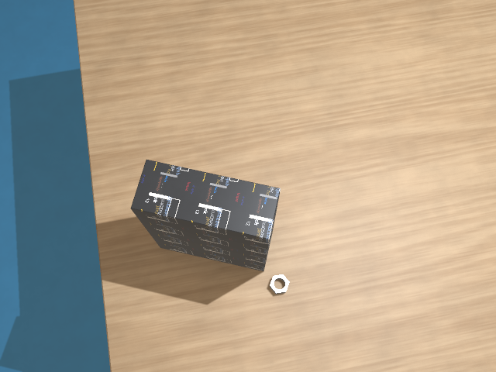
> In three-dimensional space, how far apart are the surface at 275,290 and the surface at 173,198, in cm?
about 24.8 cm
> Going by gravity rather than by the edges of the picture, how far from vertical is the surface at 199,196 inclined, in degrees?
about 90 deg
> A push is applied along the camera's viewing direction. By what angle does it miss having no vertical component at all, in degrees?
about 71 deg
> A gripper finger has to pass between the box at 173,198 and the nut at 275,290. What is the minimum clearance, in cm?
about 1.6 cm
